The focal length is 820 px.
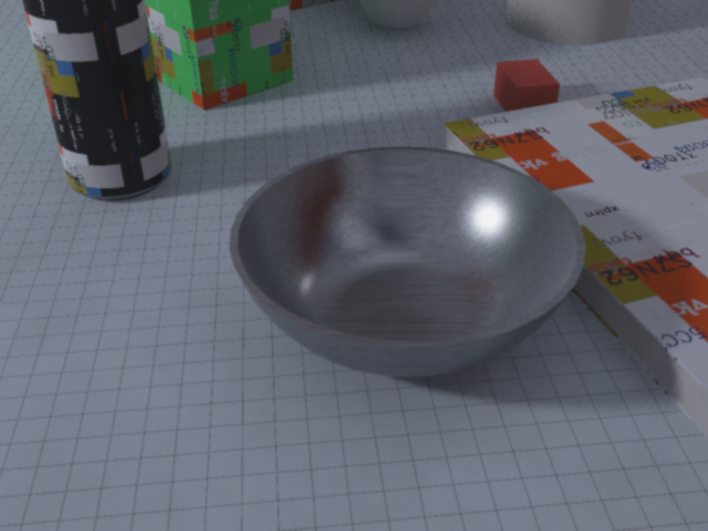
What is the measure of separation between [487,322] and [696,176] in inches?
5.63

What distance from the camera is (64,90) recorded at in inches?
14.71

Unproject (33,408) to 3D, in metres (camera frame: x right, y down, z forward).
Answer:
(-0.116, 0.052, 0.296)

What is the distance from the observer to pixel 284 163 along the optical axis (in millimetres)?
441

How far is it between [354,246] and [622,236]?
11.5cm

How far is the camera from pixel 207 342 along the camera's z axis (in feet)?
1.06

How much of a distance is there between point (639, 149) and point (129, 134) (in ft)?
0.82

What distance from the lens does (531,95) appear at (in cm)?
46.8

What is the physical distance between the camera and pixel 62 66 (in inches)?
14.42

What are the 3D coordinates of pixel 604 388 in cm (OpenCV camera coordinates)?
(9.2, 4.5, 30.1)

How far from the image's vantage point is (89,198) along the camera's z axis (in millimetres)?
414

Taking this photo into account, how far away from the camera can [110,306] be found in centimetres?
34.3

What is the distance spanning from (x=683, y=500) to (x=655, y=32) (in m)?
0.42

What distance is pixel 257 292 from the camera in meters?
0.28

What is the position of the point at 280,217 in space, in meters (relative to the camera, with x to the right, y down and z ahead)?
(-0.031, -0.020, 0.343)

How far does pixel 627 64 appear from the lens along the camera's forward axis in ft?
1.78
